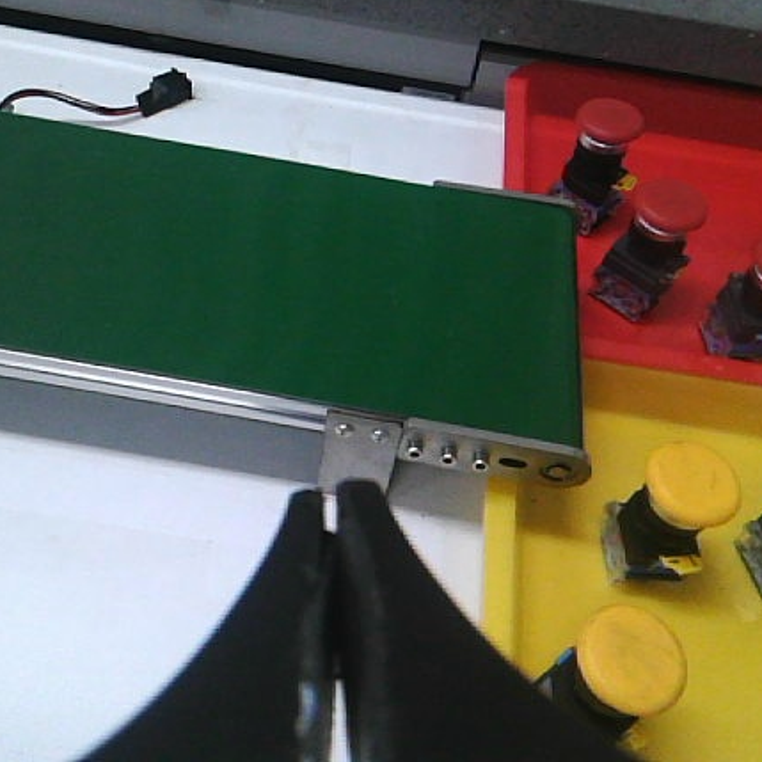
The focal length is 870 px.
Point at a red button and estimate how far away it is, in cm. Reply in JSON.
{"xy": [610, 121], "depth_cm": 49.7}
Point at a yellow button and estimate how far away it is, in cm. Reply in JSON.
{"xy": [629, 656], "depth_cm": 30.8}
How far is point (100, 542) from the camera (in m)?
0.401
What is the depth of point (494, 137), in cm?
60.8
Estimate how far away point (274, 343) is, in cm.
39.1
